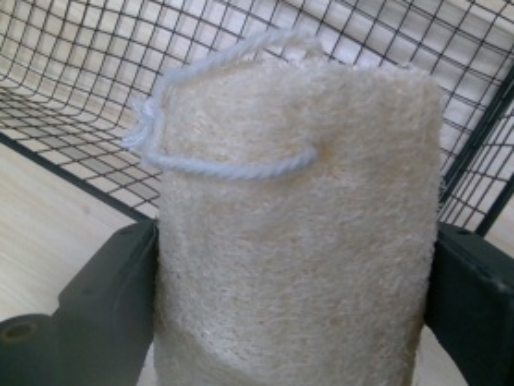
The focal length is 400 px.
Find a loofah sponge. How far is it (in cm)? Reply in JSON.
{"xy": [298, 250], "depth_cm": 6.9}
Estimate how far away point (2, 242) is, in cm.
29.7
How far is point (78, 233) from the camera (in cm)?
27.6
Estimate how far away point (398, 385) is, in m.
0.082
